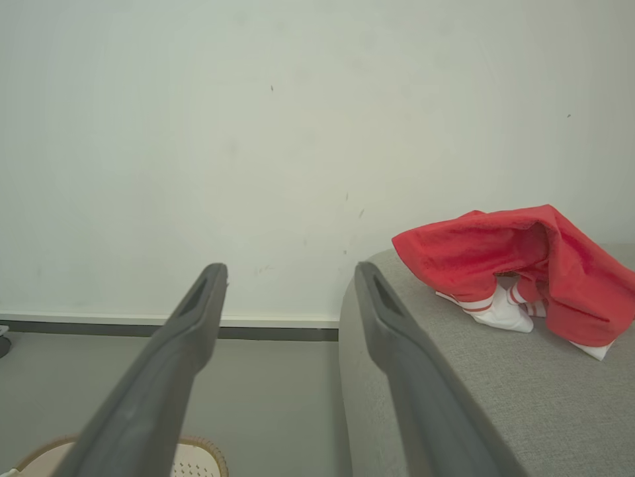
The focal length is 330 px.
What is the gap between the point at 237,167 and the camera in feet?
2.141

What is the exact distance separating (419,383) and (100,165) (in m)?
0.774

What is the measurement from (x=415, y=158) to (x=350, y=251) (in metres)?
0.230

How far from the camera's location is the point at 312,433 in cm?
57.7

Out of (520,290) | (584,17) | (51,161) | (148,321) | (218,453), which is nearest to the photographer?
(520,290)

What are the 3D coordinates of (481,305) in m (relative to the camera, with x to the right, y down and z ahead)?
(0.171, 0.070, 0.333)

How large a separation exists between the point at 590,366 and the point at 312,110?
1.806ft

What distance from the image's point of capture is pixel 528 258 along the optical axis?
1.047ft

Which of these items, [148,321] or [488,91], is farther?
[148,321]

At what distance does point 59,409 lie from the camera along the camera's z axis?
599 mm

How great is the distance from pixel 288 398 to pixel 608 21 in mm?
906

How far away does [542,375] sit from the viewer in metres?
0.279

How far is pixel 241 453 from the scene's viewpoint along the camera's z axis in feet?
1.767

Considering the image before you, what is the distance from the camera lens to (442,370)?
68 millimetres

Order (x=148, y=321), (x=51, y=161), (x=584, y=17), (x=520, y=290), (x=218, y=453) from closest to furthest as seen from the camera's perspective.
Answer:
(x=520, y=290), (x=218, y=453), (x=584, y=17), (x=51, y=161), (x=148, y=321)

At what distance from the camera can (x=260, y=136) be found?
632 mm

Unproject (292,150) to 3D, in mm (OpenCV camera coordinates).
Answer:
(-50, -173, 640)

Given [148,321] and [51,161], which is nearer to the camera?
[51,161]

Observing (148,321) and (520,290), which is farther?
(148,321)

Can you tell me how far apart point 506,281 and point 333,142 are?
0.409 metres

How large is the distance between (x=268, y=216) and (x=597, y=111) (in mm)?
657

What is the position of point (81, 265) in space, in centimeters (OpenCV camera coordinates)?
(-57.1, 6.3, 73.1)

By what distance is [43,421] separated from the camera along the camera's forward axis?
0.572m
